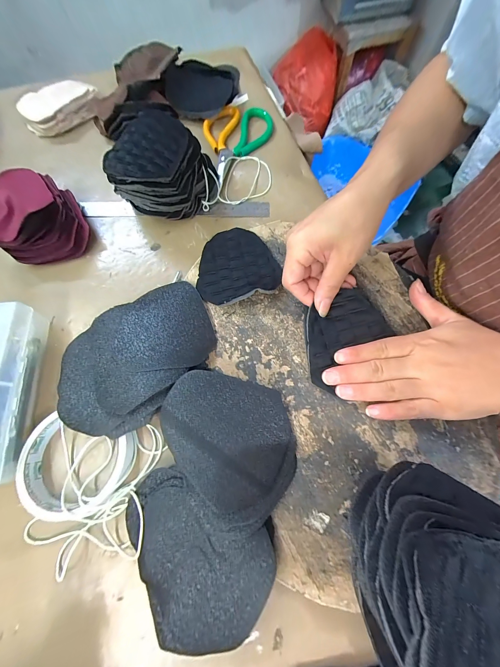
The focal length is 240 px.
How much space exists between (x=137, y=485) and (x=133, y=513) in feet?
0.064

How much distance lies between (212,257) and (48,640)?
13.51 inches

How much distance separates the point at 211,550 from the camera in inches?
7.04

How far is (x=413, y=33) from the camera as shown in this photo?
1.006 meters

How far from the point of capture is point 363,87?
107.4 cm

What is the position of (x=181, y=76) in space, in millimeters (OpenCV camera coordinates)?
(-110, -416, 389)

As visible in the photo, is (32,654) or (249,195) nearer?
(32,654)

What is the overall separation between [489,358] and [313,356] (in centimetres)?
13.4

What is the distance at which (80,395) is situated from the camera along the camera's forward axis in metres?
0.215

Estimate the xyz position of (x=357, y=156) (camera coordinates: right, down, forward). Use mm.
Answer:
(557, -916, 1246)

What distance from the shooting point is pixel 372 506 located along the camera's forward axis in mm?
157

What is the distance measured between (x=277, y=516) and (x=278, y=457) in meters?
0.044

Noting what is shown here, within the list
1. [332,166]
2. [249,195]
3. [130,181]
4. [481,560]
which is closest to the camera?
[481,560]

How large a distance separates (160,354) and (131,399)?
4.3cm

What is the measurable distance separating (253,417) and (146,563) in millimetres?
131

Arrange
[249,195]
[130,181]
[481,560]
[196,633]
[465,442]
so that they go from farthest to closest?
[249,195] > [130,181] > [465,442] > [196,633] > [481,560]

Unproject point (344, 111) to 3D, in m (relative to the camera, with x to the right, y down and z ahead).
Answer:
(0.439, -1.035, 1.120)

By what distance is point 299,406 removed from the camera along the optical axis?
0.729ft

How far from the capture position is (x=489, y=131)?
0.189 metres

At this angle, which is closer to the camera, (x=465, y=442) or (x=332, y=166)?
(x=465, y=442)

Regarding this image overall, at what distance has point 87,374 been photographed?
0.729 ft

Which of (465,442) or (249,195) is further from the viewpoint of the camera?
(249,195)

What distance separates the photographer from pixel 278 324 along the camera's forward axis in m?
0.251
